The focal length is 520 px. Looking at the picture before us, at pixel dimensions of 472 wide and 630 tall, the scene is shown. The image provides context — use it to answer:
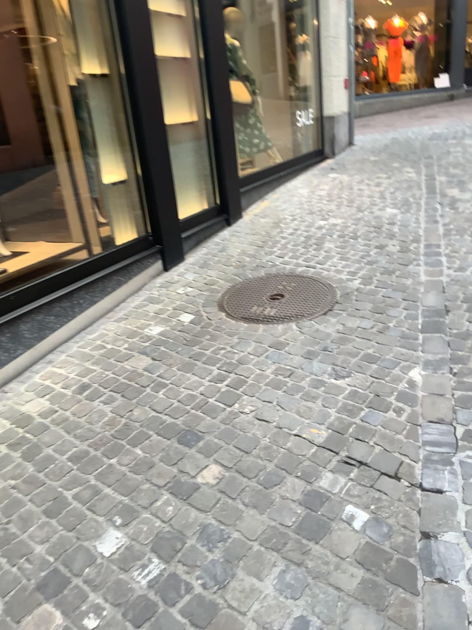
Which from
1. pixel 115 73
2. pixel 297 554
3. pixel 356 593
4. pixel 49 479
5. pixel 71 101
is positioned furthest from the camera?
pixel 71 101

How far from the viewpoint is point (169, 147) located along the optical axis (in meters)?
4.15

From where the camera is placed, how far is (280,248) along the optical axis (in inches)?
162

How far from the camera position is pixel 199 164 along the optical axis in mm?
4512

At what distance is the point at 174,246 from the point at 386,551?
2725mm

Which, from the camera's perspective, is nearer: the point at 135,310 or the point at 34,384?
the point at 34,384

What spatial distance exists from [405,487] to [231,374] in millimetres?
1018

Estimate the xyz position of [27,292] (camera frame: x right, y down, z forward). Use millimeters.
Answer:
(-1132, -83, 2842)

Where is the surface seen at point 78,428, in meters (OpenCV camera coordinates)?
(-0.69, 0.53, 2.32)

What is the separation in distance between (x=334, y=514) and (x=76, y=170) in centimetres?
321

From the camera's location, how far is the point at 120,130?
3.72 m

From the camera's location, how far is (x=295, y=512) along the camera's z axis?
1.77 m

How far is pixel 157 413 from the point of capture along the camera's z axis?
7.73 feet

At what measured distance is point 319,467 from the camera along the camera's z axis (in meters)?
1.95

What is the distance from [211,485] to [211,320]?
136 cm

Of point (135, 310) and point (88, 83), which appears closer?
point (135, 310)

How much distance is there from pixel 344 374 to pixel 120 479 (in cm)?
113

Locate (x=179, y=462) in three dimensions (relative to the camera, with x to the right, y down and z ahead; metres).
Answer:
(-0.22, 0.61, 2.05)

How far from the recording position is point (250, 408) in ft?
7.59

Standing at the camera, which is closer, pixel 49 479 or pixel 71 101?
pixel 49 479

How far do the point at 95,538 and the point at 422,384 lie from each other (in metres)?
1.51

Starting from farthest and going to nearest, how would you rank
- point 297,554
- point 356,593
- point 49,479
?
point 49,479 → point 297,554 → point 356,593

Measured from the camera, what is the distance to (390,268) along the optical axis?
3568mm
